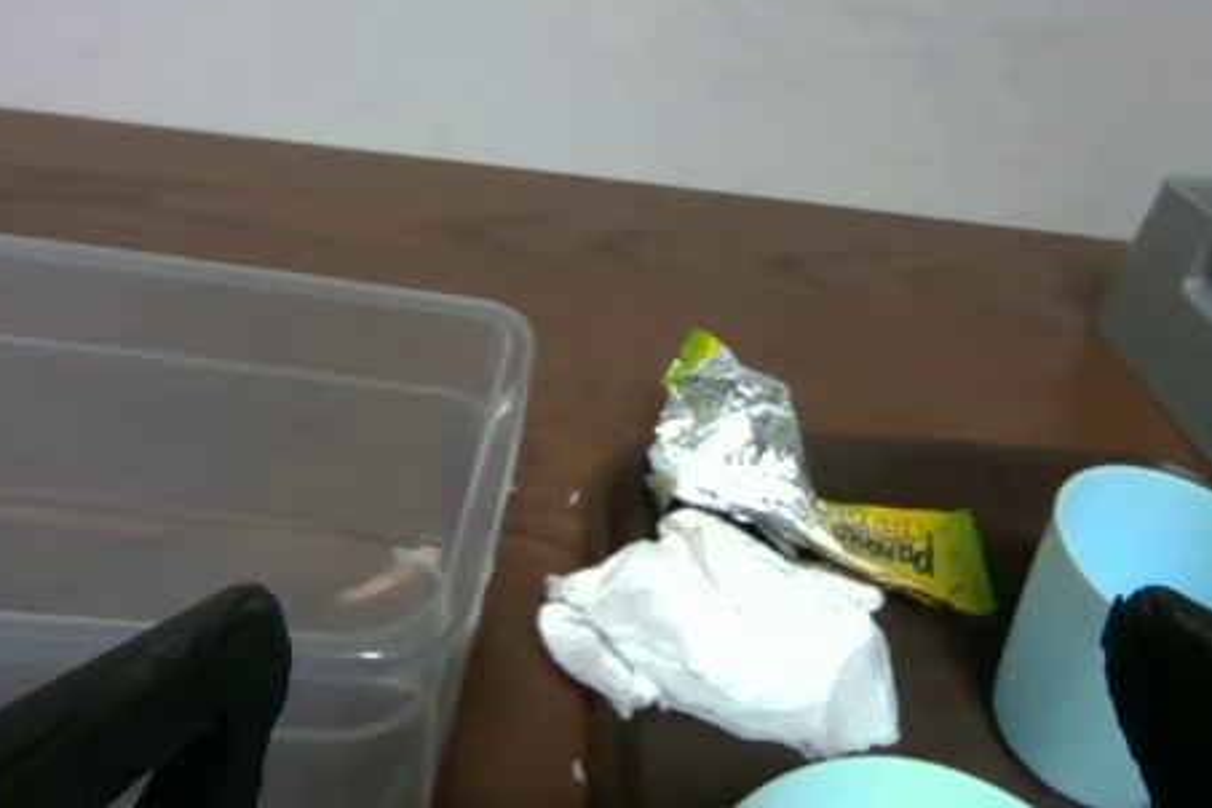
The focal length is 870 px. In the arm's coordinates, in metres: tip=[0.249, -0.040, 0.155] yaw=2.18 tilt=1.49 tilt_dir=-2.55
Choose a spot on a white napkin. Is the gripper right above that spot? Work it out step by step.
White napkin: pixel (718, 632)
Spot straight below the gripper: below the picture
Offset right in the picture ≈ 0.032 m
Offset up in the picture ≈ 0.121 m
Picture right, in the arm's axes = (cos(yaw), sin(yaw)) = (cos(2.18), sin(2.18)) = (-0.572, 0.820)
Picture up, in the arm's axes = (-sin(yaw), cos(yaw)) = (-0.820, -0.572)
Move = offset right * picture right + offset up * picture up = 0.032 * (-0.572, 0.820) + 0.121 * (-0.820, -0.572) = (-0.118, -0.043) m
Target = tip + move = (0.249, -0.040) + (-0.118, -0.043) = (0.131, -0.083) m
Length of the move = sqrt((-0.118)^2 + (-0.043)^2) = 0.126 m
Lined up (within 0.02 m)? 0.126 >= 0.02, so no
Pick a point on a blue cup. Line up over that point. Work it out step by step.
Blue cup: pixel (1146, 528)
Spot straight below the gripper: below the picture
Offset right in the picture ≈ 0.161 m
Offset up in the picture ≈ 0.139 m
Picture right, in the arm's axes = (cos(yaw), sin(yaw)) = (cos(2.18), sin(2.18)) = (-0.572, 0.820)
Picture up, in the arm's axes = (-sin(yaw), cos(yaw)) = (-0.820, -0.572)
Move = offset right * picture right + offset up * picture up = 0.161 * (-0.572, 0.820) + 0.139 * (-0.820, -0.572) = (-0.206, 0.053) m
Target = tip + move = (0.249, -0.040) + (-0.206, 0.053) = (0.043, 0.013) m
Length of the move = sqrt((-0.206)^2 + 0.053^2) = 0.213 m
Lined up to begin with (within 0.02 m)? 0.213 >= 0.02, so no
